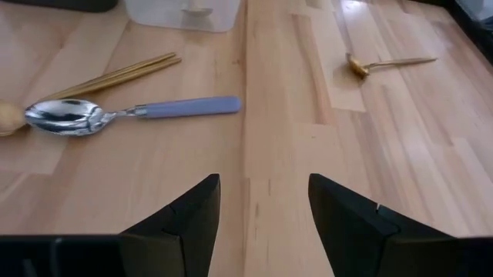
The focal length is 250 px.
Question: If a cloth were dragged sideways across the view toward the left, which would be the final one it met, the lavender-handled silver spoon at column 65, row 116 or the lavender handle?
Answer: the lavender-handled silver spoon

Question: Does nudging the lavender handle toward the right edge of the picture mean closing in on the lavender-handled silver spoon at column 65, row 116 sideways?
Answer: no

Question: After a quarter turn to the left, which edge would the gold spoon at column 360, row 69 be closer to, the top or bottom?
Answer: top

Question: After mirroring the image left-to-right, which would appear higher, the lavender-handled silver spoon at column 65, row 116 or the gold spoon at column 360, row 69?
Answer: the gold spoon

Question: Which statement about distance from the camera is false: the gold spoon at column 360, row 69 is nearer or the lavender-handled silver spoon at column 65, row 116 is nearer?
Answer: the gold spoon is nearer

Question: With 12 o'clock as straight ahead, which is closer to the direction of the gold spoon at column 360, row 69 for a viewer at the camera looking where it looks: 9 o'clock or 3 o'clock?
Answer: 3 o'clock

